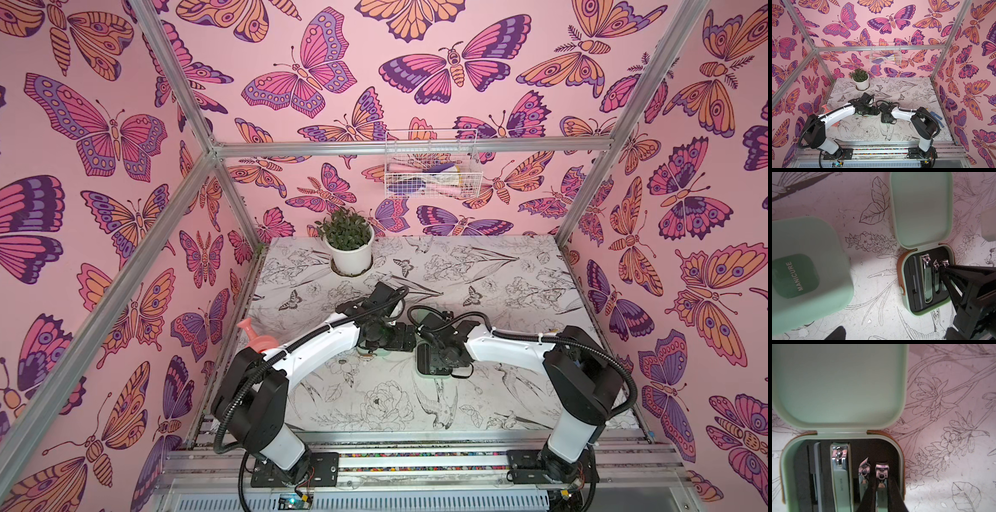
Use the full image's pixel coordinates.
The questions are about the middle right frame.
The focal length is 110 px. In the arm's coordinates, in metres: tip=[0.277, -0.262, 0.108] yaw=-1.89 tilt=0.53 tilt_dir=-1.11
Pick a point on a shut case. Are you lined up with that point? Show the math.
Shut case: pixel (792, 274)
Going straight down, the gripper lands at: (873, 296)
Error right in the image ≈ -0.089 m
Error up in the image ≈ 0.043 m
Image right, in the arm's axes = (cos(yaw), sin(yaw)) = (cos(-1.89), sin(-1.89)) = (-0.314, -0.949)
Image up, in the arm's axes = (-sin(yaw), cos(yaw)) = (0.949, -0.314)
Move = error right * image right + error up * image up = -0.089 * (-0.314, -0.949) + 0.043 * (0.949, -0.314) = (0.069, 0.071) m
New position = tip + move = (0.277, -0.262) + (0.069, 0.071) = (0.346, -0.191) m
Length of the move = sqrt(0.069^2 + 0.071^2) = 0.099 m
Lined up (within 0.02 m)? 0.099 >= 0.02, so no
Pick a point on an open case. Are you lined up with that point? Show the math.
Open case: pixel (905, 282)
Going straight down, the gripper lands at: (873, 296)
Error right in the image ≈ 0.049 m
Error up in the image ≈ 0.021 m
Image right, in the arm's axes = (cos(yaw), sin(yaw)) = (cos(-1.89), sin(-1.89)) = (-0.314, -0.949)
Image up, in the arm's axes = (-sin(yaw), cos(yaw)) = (0.949, -0.314)
Move = error right * image right + error up * image up = 0.049 * (-0.314, -0.949) + 0.021 * (0.949, -0.314) = (0.005, -0.053) m
New position = tip + move = (0.277, -0.262) + (0.005, -0.053) = (0.282, -0.315) m
Length of the move = sqrt(0.005^2 + (-0.053)^2) = 0.053 m
Lined up (within 0.02 m)? 0.053 >= 0.02, so no
